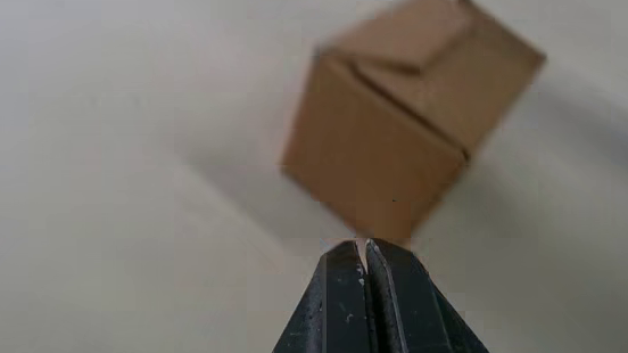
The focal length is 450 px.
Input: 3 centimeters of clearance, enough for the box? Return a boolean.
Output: false
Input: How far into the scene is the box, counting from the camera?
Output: Roughly 15.7 centimeters from the viewpoint.
